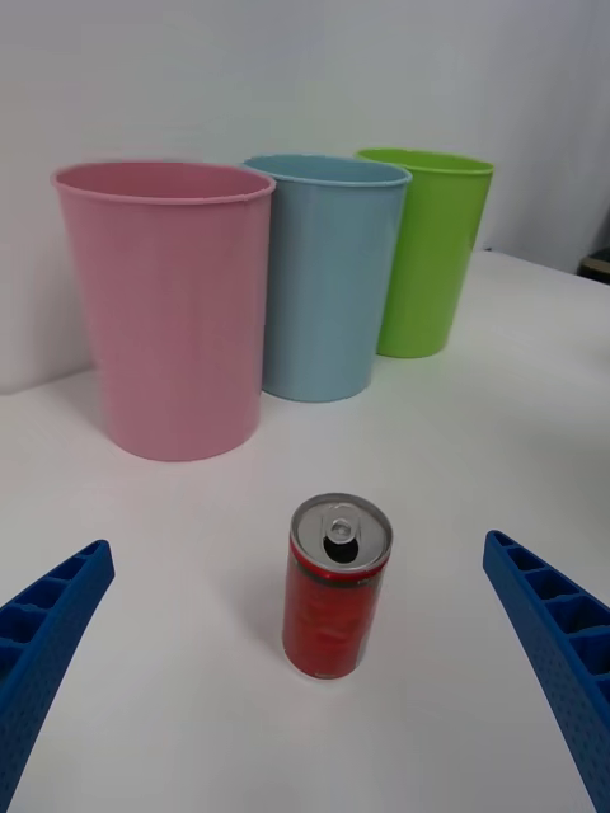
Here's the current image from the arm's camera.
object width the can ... 5 cm
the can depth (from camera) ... 24 cm
